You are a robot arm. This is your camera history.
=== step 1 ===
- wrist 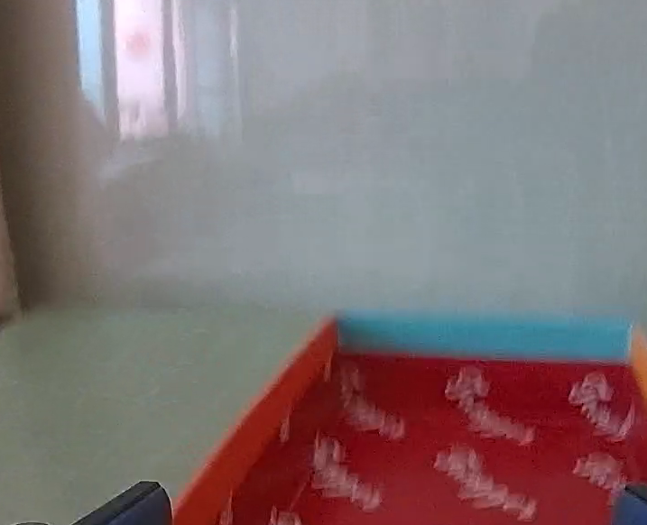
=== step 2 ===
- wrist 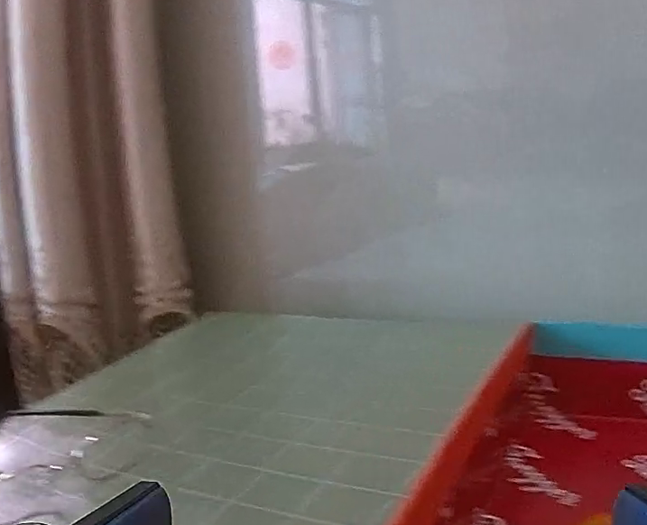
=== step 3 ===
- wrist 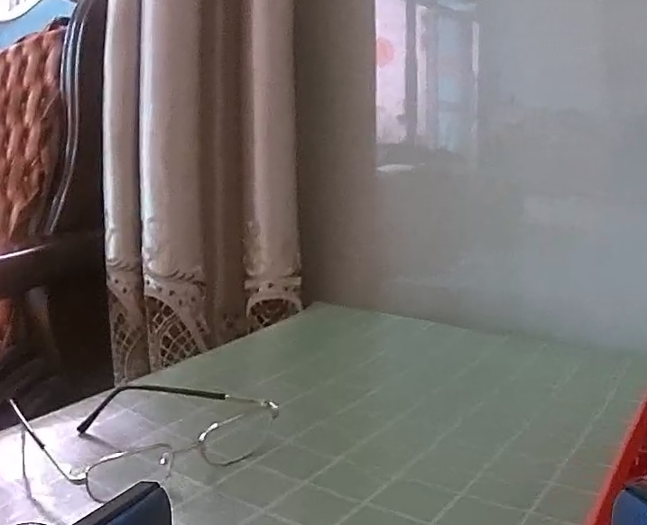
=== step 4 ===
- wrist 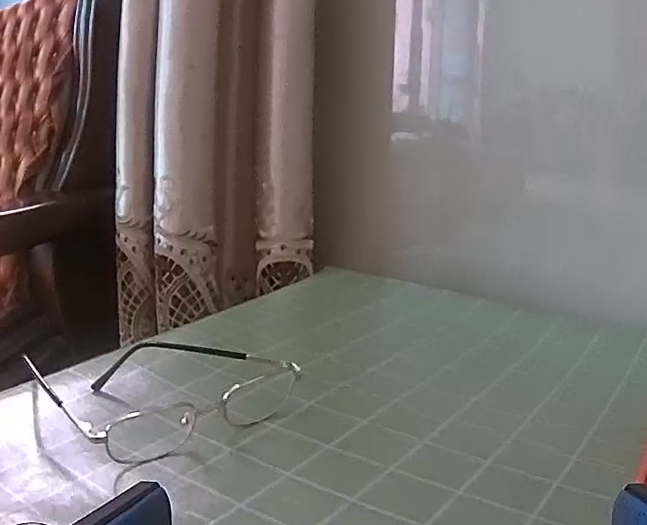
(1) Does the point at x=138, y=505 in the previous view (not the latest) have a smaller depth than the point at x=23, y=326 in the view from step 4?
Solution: Yes.
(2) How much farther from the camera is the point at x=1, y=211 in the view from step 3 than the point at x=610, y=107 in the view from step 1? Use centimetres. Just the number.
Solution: 33.0
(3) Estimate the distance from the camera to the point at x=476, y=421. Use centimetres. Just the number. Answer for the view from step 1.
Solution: 34.7
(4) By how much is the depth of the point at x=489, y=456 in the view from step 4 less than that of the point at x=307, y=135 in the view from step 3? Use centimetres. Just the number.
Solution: 40.2
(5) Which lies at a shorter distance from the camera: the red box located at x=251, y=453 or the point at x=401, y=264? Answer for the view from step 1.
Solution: red box located at x=251, y=453
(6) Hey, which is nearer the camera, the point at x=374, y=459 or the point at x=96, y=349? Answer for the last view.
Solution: point at x=374, y=459
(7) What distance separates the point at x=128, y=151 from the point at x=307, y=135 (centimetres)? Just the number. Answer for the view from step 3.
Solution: 19.1
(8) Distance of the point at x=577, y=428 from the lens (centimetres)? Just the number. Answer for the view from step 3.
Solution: 38.1
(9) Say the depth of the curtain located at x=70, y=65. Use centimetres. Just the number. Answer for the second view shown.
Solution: 64.2
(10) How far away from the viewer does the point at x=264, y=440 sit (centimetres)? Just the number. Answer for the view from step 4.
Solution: 33.5
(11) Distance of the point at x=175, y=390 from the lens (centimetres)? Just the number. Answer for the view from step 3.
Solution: 44.6
